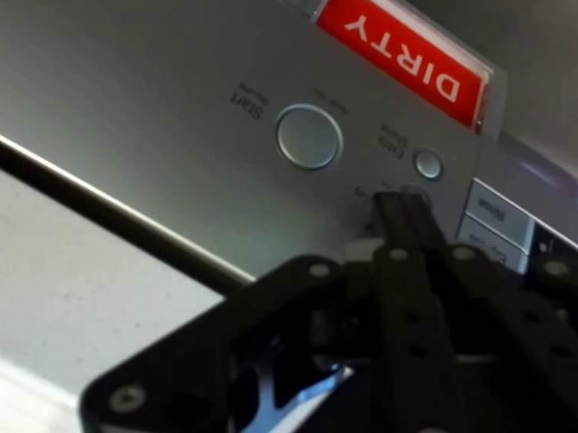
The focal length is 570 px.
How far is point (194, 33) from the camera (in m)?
0.180
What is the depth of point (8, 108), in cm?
15.1
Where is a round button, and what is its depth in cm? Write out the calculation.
Pixel: (307, 132)
Endpoints: (276, 136), (340, 136)
Apparent span = 340 - 276 = 64 px
Actual span ≈ 2.1 cm
Depth = focal length * actual span / apparent span = 570 * 2.1 / 64 = 18.7 cm
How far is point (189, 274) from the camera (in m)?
0.154
